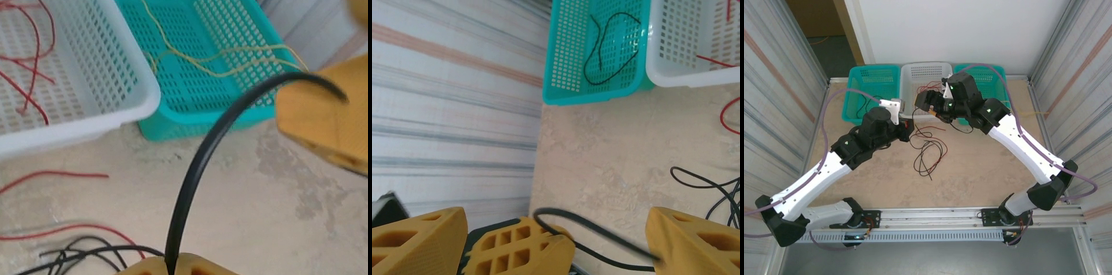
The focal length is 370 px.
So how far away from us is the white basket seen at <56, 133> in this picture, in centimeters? Estimated at 32.0 centimeters.
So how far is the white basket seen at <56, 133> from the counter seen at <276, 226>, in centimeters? It comes to 33.3 centimeters.
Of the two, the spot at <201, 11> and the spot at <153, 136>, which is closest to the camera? The spot at <153, 136> is closest.
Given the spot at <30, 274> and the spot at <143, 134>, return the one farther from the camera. The more distant is the spot at <143, 134>.
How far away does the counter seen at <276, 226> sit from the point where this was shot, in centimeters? Close to 51.6 centimeters.
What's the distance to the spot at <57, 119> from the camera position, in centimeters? 44.1 centimeters, roughly.
